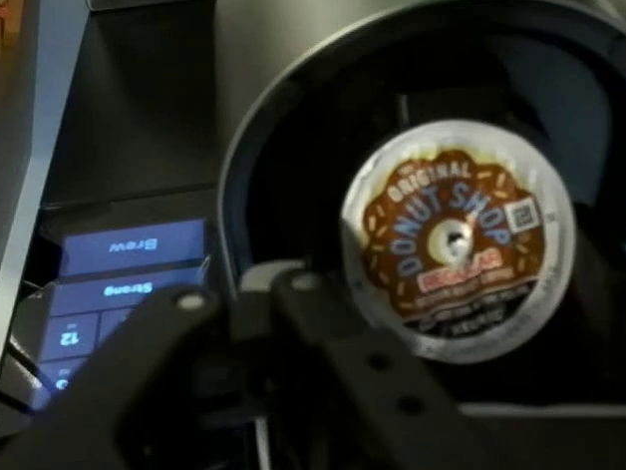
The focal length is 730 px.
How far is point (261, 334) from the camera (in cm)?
11.1
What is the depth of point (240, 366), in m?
0.097
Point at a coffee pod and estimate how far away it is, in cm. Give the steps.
Location: (459, 218)
Opposite edges: (458, 121), (458, 363)
Apparent size = 363 - 121 = 242 px
Physical size ≈ 5.1 cm
Distance from the camera = focal length * physical size / apparent size = 730 * 5.1 / 242 = 15.4 cm
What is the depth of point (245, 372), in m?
0.095
